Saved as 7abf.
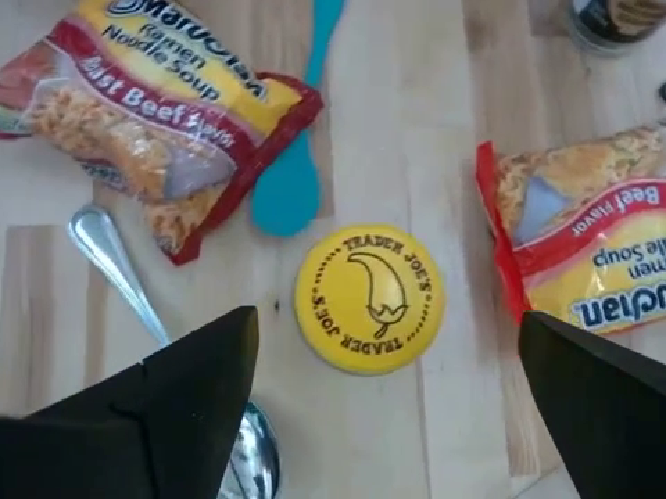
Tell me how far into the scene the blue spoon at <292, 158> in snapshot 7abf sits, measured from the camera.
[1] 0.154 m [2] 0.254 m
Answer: [2]
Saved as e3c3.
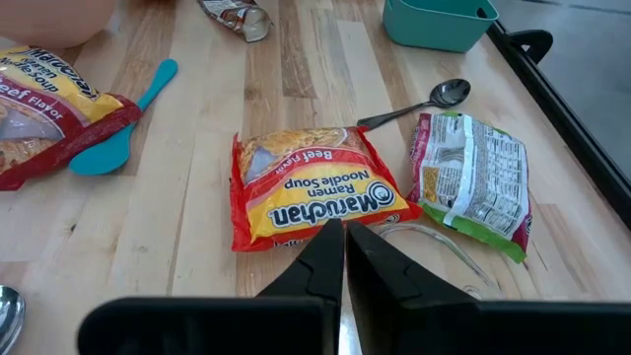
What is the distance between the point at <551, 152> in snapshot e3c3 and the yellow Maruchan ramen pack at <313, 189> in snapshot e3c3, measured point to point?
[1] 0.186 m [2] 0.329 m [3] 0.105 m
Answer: [2]
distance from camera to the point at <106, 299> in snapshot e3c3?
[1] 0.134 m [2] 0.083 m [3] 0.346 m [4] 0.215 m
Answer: [4]
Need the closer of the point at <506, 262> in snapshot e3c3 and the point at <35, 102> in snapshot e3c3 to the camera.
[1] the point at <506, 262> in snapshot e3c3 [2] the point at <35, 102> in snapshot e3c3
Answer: [2]
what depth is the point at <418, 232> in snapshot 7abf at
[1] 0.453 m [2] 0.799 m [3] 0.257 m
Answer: [3]
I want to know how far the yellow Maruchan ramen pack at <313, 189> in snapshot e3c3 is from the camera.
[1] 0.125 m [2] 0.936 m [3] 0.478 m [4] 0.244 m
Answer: [4]
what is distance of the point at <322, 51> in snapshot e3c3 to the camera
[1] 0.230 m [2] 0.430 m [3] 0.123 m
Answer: [2]
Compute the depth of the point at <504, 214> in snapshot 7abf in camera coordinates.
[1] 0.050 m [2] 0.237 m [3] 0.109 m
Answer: [2]
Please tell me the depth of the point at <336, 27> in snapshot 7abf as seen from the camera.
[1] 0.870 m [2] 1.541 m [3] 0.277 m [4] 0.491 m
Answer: [3]
